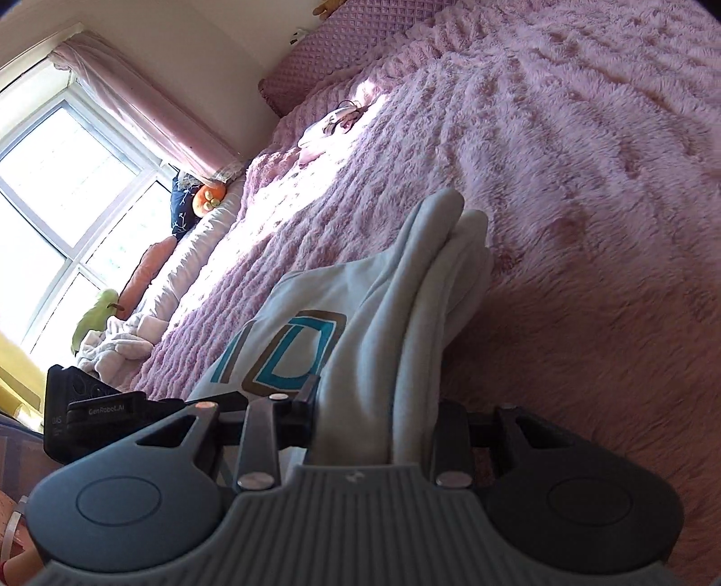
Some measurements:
farther-by the padded headboard near x=342, y=45 vs the spot at x=634, y=305: 1.36 metres
estimated depth of the spot at x=180, y=164: 1.52 metres
the bed cover near x=586, y=158 camera range: 0.23 metres
